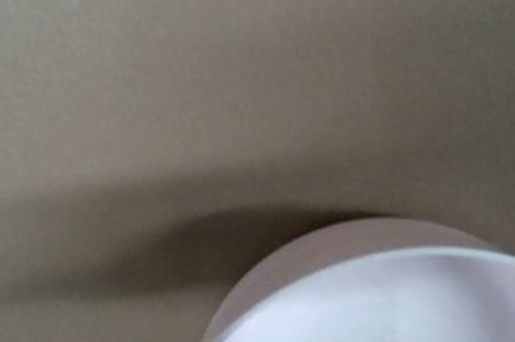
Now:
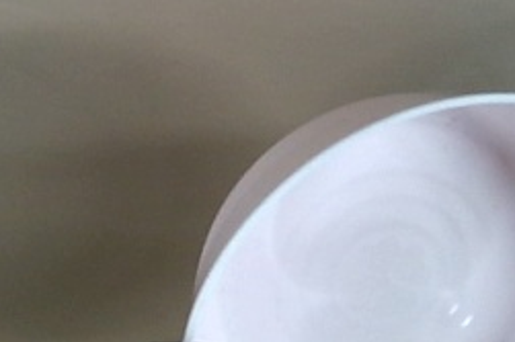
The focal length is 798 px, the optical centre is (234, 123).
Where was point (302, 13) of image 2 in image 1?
out of view
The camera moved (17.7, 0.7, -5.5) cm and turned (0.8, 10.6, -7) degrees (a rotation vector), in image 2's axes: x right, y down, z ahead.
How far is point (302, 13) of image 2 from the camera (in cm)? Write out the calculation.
In image 1: out of view, so can't triangulate
Depth by eye ≈ 28.8 cm
